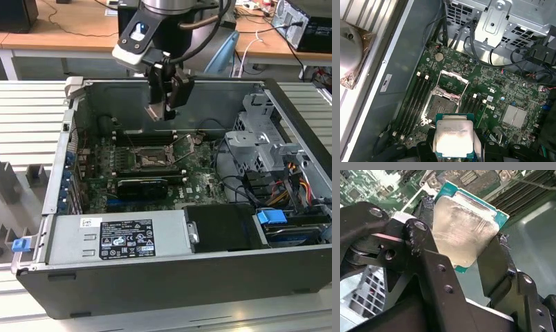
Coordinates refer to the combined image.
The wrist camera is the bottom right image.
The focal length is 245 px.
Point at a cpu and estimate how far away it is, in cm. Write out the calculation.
Pixel: (461, 230)
Edge pixels: (434, 204), (486, 245)
Apparent size = sqrt((486 - 434)^2 + (245 - 204)^2) = 66 px
Real size ≈ 4.1 cm
Distance = focal length * real size / apparent size = 245 * 4.1 / 66 = 15.2 cm
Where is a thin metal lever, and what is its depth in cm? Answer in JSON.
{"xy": [537, 184], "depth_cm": 29.9}
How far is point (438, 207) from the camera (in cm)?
13.9
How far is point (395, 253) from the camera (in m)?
0.108
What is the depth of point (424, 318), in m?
0.073
